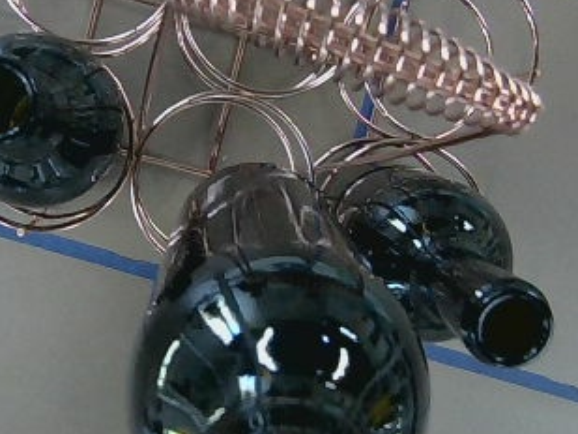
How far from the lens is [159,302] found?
0.21 metres

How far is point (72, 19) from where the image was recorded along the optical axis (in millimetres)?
488

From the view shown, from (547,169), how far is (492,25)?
0.09m

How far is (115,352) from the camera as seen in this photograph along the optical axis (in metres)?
0.51

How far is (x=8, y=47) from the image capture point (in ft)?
1.06

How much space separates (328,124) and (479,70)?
12.56 inches

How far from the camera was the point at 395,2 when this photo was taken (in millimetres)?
515

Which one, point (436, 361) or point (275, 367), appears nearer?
point (275, 367)

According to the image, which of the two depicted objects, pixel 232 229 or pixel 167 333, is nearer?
pixel 167 333

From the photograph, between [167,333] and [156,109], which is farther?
[156,109]

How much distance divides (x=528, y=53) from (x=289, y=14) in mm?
374

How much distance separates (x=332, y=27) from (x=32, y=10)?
1.131 feet

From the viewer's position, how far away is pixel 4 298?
49.9cm

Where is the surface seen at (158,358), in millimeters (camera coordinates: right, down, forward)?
(-30, 32, 196)

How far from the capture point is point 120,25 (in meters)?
0.49

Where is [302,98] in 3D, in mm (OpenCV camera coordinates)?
(8, -70, 512)

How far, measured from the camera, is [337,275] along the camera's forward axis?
0.20 m
